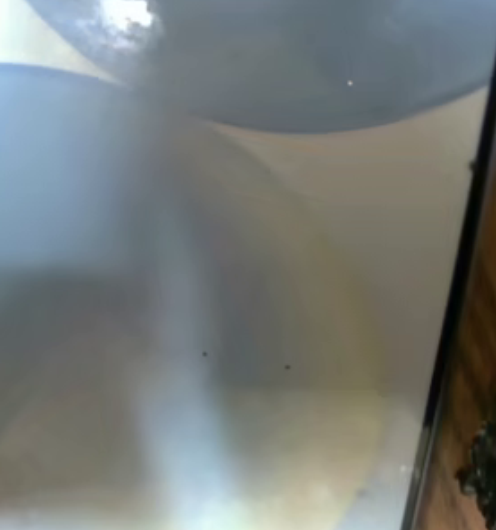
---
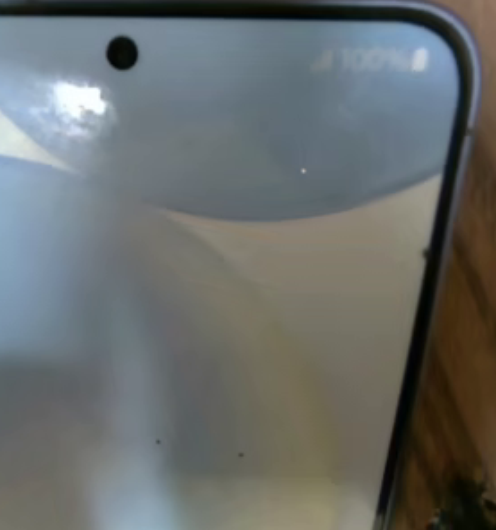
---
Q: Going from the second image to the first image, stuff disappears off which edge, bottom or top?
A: Top
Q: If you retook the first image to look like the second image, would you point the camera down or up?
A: Up
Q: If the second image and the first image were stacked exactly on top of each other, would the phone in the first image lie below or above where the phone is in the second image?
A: Above
